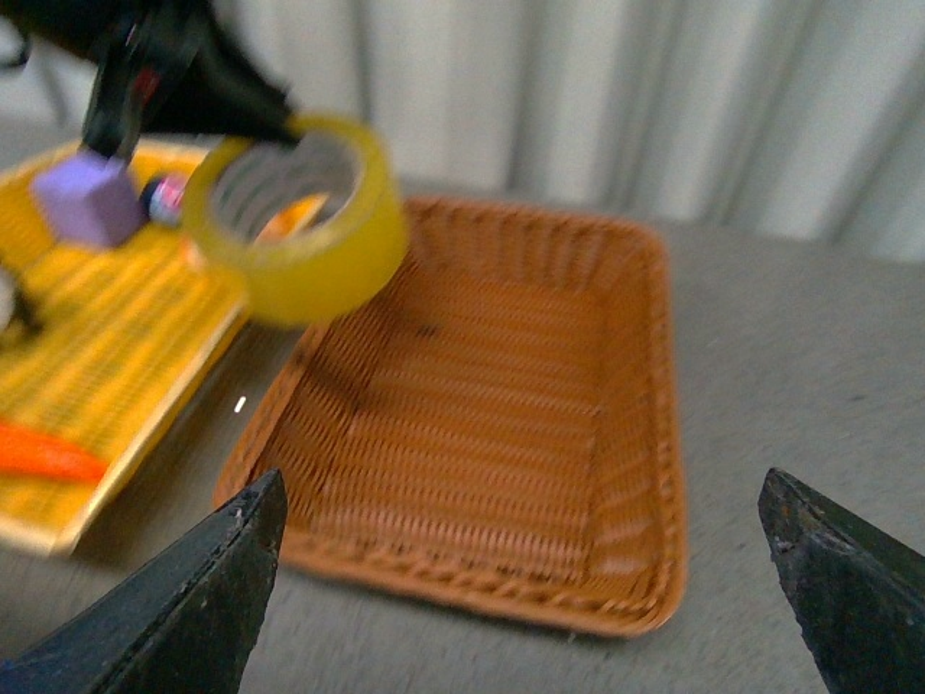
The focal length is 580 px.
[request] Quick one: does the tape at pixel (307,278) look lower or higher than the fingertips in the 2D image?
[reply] higher
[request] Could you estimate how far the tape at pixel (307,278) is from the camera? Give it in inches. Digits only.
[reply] 11.1
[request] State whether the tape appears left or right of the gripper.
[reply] left
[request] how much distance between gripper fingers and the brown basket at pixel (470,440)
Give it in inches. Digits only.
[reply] 11.7
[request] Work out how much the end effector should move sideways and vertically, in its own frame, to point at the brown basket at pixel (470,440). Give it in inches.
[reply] 0.2 left, 7.1 down
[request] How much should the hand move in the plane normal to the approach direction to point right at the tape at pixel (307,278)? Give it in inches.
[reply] 3.3 left, 1.5 down
